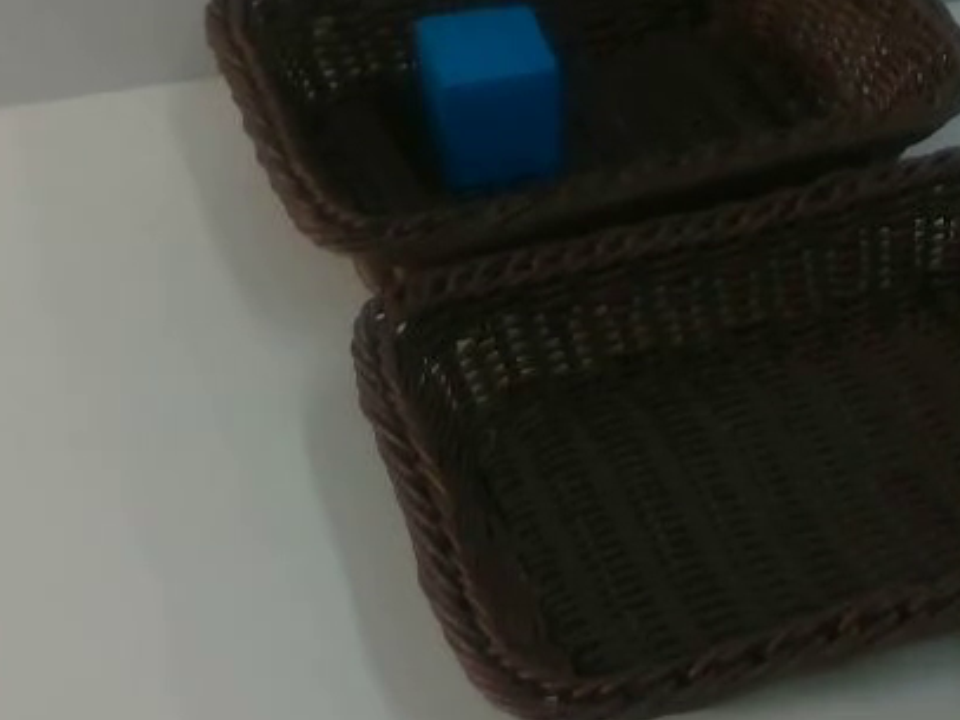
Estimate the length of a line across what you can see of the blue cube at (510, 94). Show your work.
Physical size ≈ 5.5 cm
Opposite edges: (424, 107), (560, 87)
Size in pixels = √((560 - 424)² + (107 - 87)²) = 137 px
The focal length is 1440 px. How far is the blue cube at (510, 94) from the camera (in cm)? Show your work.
Distance from the camera = focal length × physical size / size in pixels = 1440 × 5.5 / 137 = 57.8 cm
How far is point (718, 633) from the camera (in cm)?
48.0
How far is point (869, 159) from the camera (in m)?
0.581
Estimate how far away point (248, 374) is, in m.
0.572
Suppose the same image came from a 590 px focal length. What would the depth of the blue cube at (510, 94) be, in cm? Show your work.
Distance from the camera = focal length × physical size / size in pixels = 590 × 5.5 / 137 = 23.7 cm
